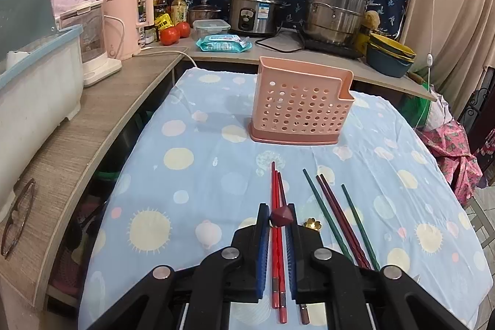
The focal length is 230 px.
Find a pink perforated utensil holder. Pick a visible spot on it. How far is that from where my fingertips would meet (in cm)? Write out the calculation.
Where the fingertips would meet: pixel (276, 209), depth ~ 13.1 cm
Pink perforated utensil holder: pixel (303, 102), depth ~ 38.1 cm
Ahead = object depth - fingertip depth = 38.1 - 13.1 = 25.0 cm
Right of the fingertips ~ 4.7 cm
Down from the fingertips ~ -11.8 cm
Total distance = sqrt(ahead**2 + right**2 + down**2) = sqrt(25.0**2 + 4.7**2 + (-11.8)**2) = 28.0 cm
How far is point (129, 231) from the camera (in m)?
0.243
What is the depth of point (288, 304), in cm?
22.0
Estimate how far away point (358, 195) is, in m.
0.365
